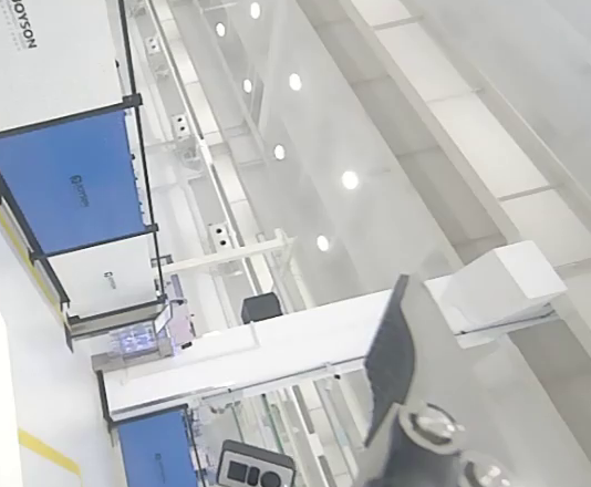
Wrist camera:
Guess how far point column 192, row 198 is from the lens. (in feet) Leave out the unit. 16.8
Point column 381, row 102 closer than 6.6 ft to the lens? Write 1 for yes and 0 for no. 0
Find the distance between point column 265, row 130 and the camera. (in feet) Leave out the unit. 18.9
